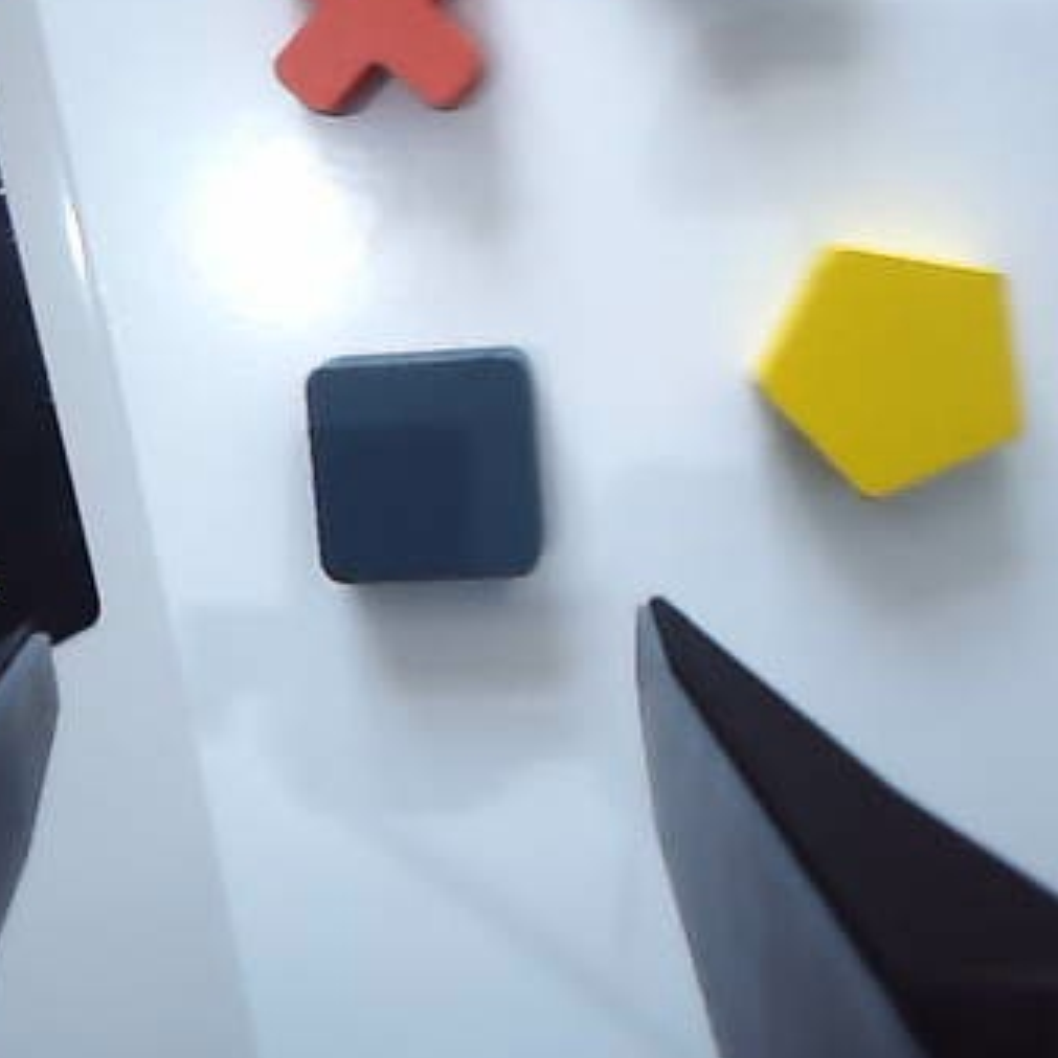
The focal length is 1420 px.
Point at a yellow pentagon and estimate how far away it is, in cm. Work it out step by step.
Pixel: (886, 365)
Edges: (761, 372), (1015, 372)
Apparent span = 1015 - 761 = 254 px
Actual span ≈ 3.3 cm
Distance = focal length * actual span / apparent span = 1420 * 3.3 / 254 = 18.4 cm
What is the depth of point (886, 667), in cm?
20.8
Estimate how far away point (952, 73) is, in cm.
19.9
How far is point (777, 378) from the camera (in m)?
0.198
